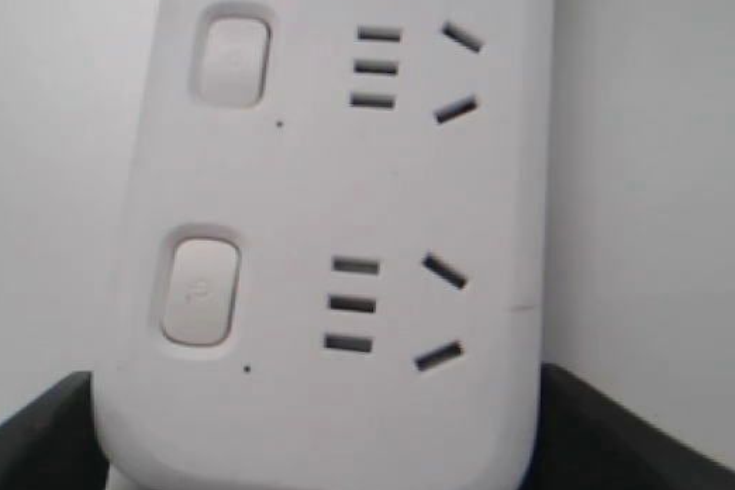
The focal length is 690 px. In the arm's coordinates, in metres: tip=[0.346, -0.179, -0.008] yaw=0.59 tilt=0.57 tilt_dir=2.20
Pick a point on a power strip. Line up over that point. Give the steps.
Power strip: pixel (323, 235)
Going straight down, the gripper lands at: (315, 446)
Offset right in the picture ≈ 0.001 m
Offset up in the picture ≈ 0.033 m
Picture right, in the arm's axes = (cos(yaw), sin(yaw)) = (cos(0.59), sin(0.59)) = (0.831, 0.556)
Picture up, in the arm's axes = (-sin(yaw), cos(yaw)) = (-0.556, 0.831)
Move = offset right × picture right + offset up × picture up = 0.001 × (0.831, 0.556) + 0.033 × (-0.556, 0.831) = (-0.018, 0.028) m
New position = tip + move = (0.346, -0.179) + (-0.018, 0.028) = (0.328, -0.151) m
Length of the move = √((-0.018)² + 0.028²) = 0.033 m
Lined up to begin with (within 0.02 m)? 0.033 ≥ 0.02, so no
